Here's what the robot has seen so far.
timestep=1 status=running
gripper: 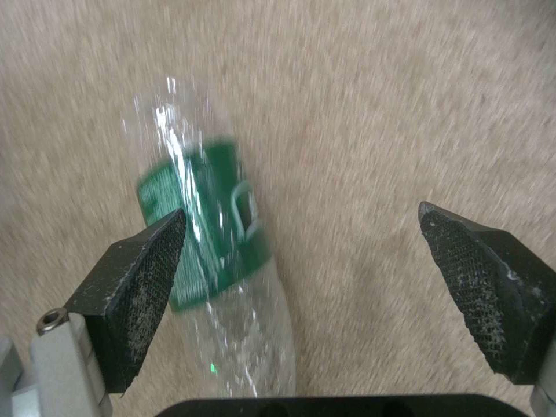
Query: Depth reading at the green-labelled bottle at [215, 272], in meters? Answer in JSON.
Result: {"result_m": 0.161}
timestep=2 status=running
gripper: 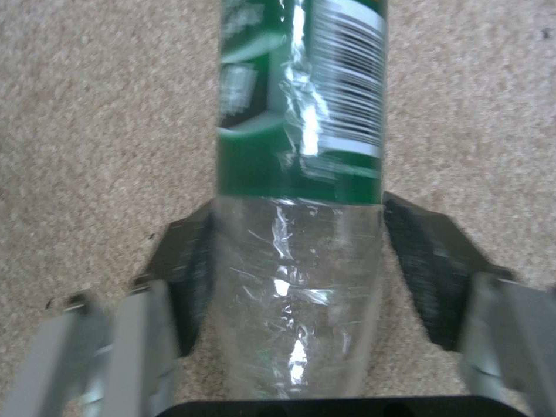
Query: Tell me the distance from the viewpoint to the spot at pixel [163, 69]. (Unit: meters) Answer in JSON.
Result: {"result_m": 0.140}
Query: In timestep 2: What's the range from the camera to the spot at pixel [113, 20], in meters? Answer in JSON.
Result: {"result_m": 0.138}
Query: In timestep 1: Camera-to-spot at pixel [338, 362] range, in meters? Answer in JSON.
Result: {"result_m": 0.200}
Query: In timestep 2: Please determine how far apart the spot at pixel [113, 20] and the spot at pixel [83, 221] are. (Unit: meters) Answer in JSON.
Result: {"result_m": 0.075}
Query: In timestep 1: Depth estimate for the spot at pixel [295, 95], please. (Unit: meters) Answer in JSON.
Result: {"result_m": 0.200}
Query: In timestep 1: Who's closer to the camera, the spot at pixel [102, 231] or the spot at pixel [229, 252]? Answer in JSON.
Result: {"result": "spot at pixel [229, 252]"}
